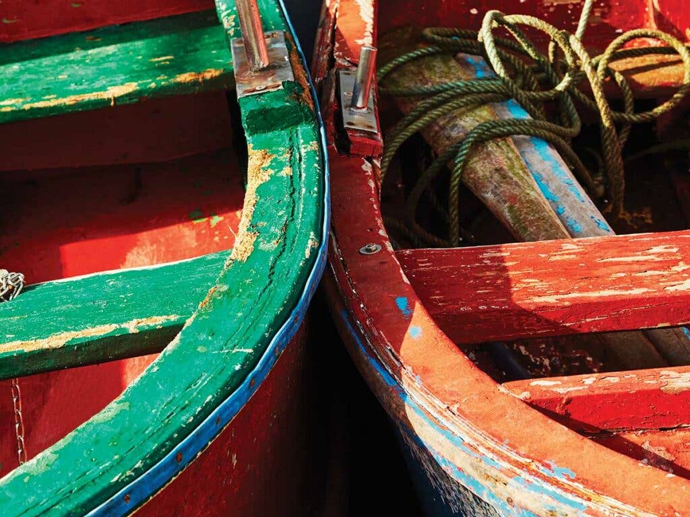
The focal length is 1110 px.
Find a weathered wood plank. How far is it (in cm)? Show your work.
Location: (542, 163)
Endpoints: (461, 53), (596, 235)
Size in the image = sqrt((596 - 461)^2 + (235 - 53)^2) = 227 px
Actual size ≈ 47.6 cm
Depth = focal length * actual size / size in the image = 1110 * 47.6 / 227 = 232.8 cm
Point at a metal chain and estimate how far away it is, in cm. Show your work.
Location: (19, 421)
Endpoints: (15, 378), (22, 463)
Size in the image = sqrt((22 - 15)^2 + (463 - 378)^2) = 85 px
Actual size ≈ 17.6 cm
Depth = focal length * actual size / size in the image = 1110 * 17.6 / 85 = 229.8 cm
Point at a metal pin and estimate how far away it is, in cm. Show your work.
Location: (364, 78)
Endpoints: (357, 109), (370, 45)
Size in the image = sqrt((370 - 357)^2 + (109 - 45)^2) = 65 px
Actual size ≈ 12.1 cm
Depth = focal length * actual size / size in the image = 1110 * 12.1 / 65 = 206.6 cm
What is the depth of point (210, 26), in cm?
256.3
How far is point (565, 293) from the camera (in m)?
1.85
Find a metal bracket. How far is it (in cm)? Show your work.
Location: (263, 75)
Endpoints: (235, 86), (287, 48)
Size in the image = sqrt((287 - 235)^2 + (86 - 48)^2) = 64 px
Actual size ≈ 11.9 cm
Depth = focal length * actual size / size in the image = 1110 * 11.9 / 64 = 206.4 cm
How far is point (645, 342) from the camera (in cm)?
212.1
